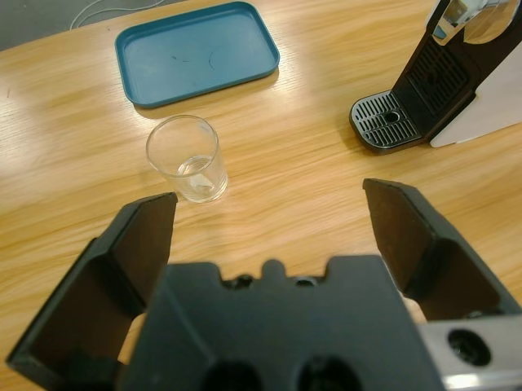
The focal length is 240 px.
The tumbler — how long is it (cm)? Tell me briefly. My estimate is 10.2 cm.
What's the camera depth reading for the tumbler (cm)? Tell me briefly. Looks like 31.5 cm.
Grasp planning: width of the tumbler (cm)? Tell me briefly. Best guess: 7.0 cm.
